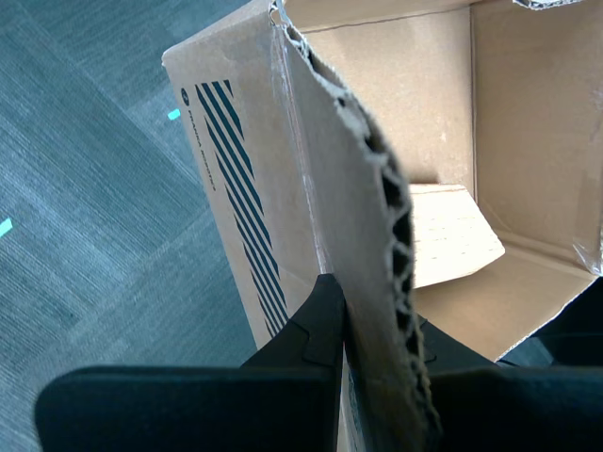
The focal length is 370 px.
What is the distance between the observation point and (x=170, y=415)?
35 mm

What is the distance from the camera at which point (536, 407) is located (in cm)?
3.5

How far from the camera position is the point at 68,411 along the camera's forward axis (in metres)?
0.035

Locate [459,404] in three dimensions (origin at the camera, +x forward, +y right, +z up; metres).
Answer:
(0.043, 0.017, -0.020)

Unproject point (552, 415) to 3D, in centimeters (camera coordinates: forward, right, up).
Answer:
(3.5, 2.3, -1.8)

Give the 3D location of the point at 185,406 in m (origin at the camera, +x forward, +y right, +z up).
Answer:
(0.035, -0.012, -0.017)

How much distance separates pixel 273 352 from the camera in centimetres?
6.1

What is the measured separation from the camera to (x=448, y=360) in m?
0.059

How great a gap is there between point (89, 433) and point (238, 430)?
0.049ft

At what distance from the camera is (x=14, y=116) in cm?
29.4

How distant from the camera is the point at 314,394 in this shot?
0.035m

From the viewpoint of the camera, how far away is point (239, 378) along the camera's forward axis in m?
0.034

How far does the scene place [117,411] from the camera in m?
0.035
